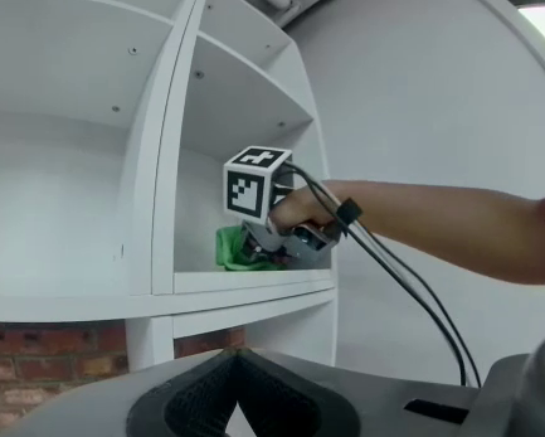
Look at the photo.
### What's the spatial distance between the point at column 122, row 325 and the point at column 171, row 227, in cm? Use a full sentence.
Measured point to point, the point at column 122, row 325 and the point at column 171, row 227 are 34.8 centimetres apart.

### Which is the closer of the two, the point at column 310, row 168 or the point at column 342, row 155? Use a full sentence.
Looking at the point at column 310, row 168 and the point at column 342, row 155, what sits nearer the lens is the point at column 310, row 168.

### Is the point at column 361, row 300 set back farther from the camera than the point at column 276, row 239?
Yes

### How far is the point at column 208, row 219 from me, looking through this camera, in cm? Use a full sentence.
The distance between the lens and the point at column 208, row 219 is 43.2 centimetres.

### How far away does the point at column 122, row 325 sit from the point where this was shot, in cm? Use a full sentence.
In camera coordinates, the point at column 122, row 325 has a depth of 27.3 centimetres.

